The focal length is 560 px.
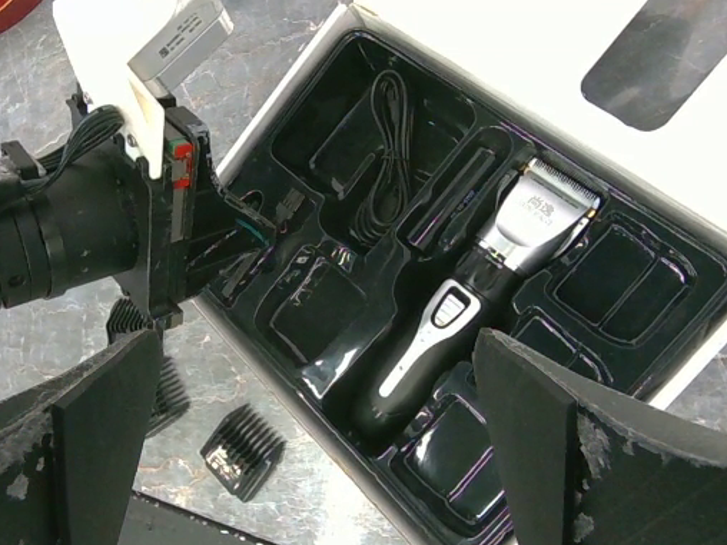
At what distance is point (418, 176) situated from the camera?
14.21 inches

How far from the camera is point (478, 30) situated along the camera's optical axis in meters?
0.307

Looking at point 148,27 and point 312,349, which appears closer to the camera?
point 148,27

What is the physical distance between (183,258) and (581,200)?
0.205 m

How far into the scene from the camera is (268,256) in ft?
1.135

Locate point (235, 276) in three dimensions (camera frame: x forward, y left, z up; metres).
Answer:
(0.351, 0.082, -0.003)

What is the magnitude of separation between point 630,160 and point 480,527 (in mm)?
195

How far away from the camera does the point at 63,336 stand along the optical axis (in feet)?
1.524

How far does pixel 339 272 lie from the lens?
1.107 feet

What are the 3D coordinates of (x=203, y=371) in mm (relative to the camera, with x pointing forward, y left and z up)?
(410, 119, -73)

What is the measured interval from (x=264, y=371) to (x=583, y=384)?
249 mm

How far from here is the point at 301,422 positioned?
318 mm

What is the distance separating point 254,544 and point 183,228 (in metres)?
0.245

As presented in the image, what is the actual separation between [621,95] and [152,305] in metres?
0.288

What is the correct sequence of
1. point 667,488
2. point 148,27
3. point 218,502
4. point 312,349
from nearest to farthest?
point 667,488 → point 148,27 → point 312,349 → point 218,502

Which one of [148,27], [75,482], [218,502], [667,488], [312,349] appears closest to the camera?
[667,488]

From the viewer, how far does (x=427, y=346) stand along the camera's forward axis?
30.5 centimetres

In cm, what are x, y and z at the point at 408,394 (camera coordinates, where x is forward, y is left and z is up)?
(31.1, -2.4, -6.7)

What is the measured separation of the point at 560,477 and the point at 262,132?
29.9 cm

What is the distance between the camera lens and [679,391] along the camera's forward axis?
0.831ft

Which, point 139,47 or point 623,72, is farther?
point 623,72

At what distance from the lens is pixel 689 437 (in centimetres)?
8.1

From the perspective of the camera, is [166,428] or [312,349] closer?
[312,349]
